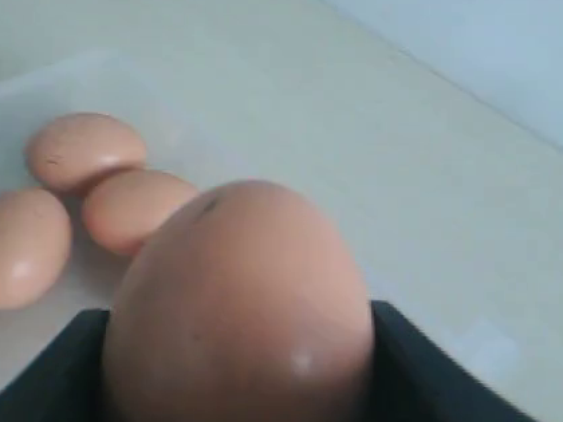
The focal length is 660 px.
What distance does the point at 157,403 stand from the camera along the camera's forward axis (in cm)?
9.1

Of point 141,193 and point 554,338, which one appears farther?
point 554,338

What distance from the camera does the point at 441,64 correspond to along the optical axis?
0.492 meters

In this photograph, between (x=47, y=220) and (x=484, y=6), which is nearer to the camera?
(x=47, y=220)

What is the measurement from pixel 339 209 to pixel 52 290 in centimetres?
16.7

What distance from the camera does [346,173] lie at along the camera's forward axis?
406 millimetres

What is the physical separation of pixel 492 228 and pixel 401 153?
0.071 metres

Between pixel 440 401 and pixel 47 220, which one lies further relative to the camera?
pixel 47 220

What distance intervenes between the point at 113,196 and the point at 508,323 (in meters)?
0.216

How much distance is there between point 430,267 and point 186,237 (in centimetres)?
29.0

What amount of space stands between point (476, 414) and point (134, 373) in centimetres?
4.4

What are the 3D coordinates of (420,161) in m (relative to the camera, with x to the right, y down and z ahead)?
(0.089, -0.032, 0.433)

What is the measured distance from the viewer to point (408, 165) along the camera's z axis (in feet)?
1.400

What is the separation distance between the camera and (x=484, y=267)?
1.262 feet

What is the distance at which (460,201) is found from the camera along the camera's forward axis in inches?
16.40

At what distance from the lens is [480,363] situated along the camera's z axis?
0.254 meters

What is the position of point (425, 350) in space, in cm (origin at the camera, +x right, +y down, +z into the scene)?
(2.1, 2.0, 10.0)

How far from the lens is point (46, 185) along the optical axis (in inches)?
11.77

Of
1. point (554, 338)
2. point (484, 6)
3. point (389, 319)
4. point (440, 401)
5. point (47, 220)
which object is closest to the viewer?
point (440, 401)

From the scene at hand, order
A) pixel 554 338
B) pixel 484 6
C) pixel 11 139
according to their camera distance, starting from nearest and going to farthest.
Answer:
1. pixel 11 139
2. pixel 554 338
3. pixel 484 6

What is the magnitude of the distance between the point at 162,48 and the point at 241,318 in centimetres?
37.7

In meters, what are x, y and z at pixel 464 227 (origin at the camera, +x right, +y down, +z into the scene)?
(0.107, 0.009, 0.403)

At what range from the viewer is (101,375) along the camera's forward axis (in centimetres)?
10.1
